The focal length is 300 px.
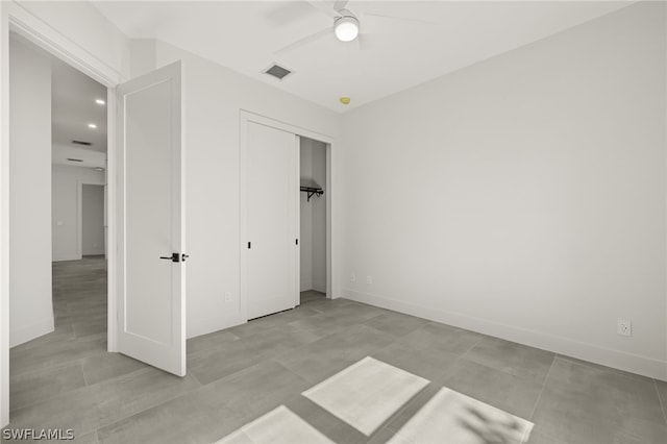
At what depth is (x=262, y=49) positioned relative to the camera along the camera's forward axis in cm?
312

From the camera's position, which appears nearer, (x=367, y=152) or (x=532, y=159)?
(x=532, y=159)

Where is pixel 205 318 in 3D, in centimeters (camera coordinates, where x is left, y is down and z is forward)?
(140, 106, 325)

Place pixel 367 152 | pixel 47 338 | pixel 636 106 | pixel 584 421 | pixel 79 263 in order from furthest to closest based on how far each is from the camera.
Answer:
pixel 79 263
pixel 367 152
pixel 47 338
pixel 636 106
pixel 584 421

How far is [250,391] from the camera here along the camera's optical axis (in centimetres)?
214

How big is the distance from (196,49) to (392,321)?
3.79 metres

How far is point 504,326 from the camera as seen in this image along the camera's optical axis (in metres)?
3.13

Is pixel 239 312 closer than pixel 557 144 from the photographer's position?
No

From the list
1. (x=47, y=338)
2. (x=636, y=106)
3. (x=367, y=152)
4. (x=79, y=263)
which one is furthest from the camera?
(x=79, y=263)

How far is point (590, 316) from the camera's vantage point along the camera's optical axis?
2.64m

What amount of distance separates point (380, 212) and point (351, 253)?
86 cm

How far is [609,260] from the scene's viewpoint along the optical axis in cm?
255

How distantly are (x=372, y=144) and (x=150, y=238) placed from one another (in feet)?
10.3

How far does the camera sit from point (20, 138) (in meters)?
3.12

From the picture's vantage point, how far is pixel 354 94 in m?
4.18

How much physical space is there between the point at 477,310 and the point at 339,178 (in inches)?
109

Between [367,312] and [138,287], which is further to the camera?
[367,312]

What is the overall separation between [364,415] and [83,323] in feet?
11.7

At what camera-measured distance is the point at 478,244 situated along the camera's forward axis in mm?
3340

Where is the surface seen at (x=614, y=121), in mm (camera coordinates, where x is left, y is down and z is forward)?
(-2398, -859, 2527)

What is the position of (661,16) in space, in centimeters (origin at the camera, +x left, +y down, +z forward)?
(-258, -162, 233)

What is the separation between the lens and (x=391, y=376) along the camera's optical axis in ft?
7.72

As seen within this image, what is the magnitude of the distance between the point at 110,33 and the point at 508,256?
434 cm
